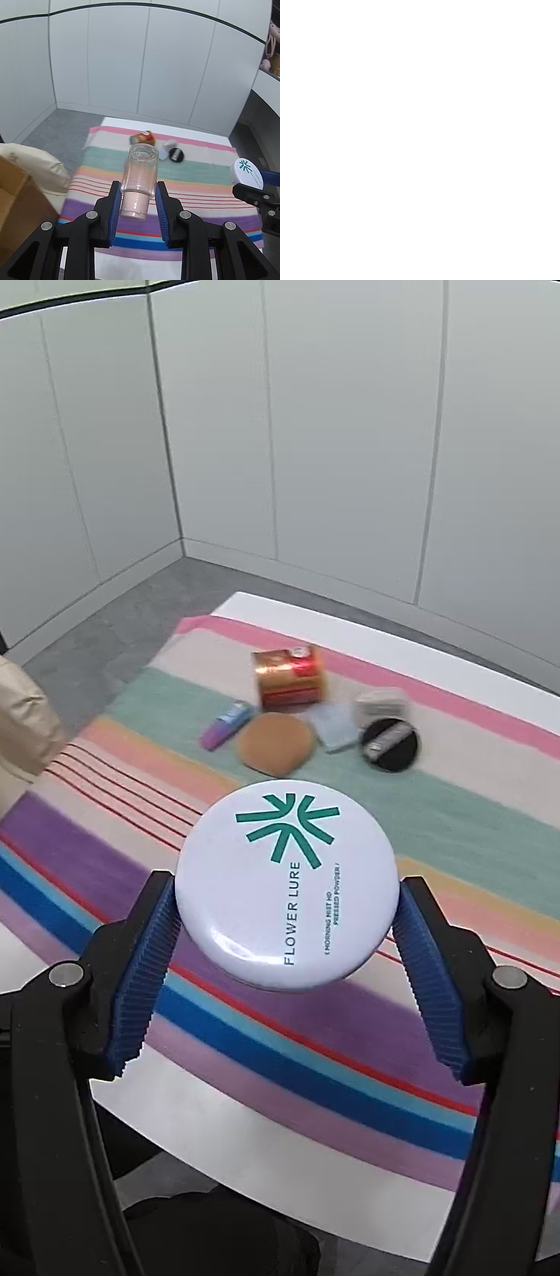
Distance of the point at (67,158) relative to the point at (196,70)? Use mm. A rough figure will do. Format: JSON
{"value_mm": 1135}
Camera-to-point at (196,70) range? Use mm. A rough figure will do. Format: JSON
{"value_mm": 991}
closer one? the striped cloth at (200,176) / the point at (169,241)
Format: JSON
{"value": "point at (169,241)"}
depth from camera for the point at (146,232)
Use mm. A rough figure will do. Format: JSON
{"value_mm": 288}
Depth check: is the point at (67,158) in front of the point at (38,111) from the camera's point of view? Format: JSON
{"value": true}
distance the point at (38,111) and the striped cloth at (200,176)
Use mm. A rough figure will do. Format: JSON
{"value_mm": 1414}
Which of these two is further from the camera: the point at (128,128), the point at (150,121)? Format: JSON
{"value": "point at (150,121)"}
